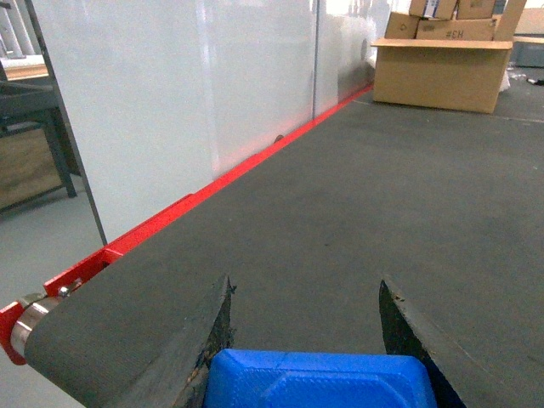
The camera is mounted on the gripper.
nearer the camera, the point at column 315, row 47 or the point at column 317, row 230: the point at column 317, row 230
the point at column 382, row 267 distance to camera: 20.1 in
the point at column 484, row 140 or the point at column 279, row 266 in front: the point at column 279, row 266
the point at column 126, row 272 camera distance: 20.1 in
estimated depth of the point at column 90, row 269: 21.2 in
